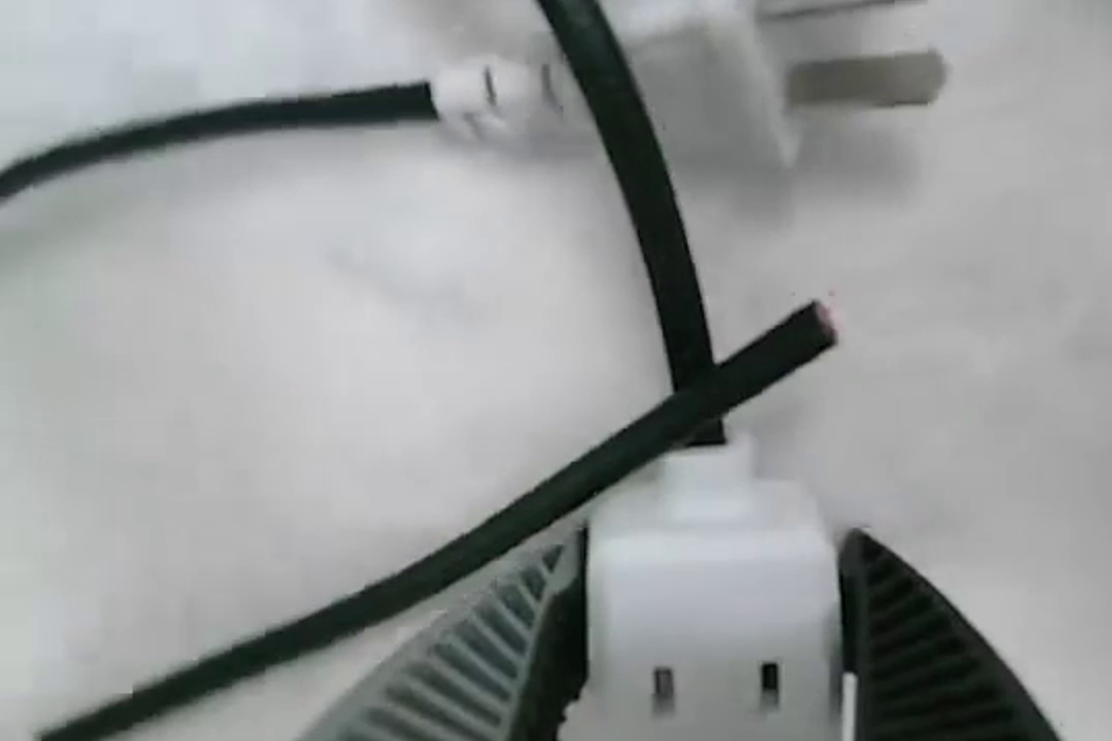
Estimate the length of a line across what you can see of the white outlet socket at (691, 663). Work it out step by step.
Real size: about 3.1 cm
Edges: (587, 663), (843, 663)
Apparent size = 843 - 587 = 256 px
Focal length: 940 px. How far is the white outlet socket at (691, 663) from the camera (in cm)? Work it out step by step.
Distance from the camera = focal length * real size / apparent size = 940 * 3.1 / 256 = 11.4 cm
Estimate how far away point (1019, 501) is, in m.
0.12
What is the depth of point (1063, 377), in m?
0.12
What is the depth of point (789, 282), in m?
0.12
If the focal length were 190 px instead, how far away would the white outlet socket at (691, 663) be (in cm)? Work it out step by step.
Distance from the camera = focal length * real size / apparent size = 190 * 3.1 / 256 = 2.3 cm
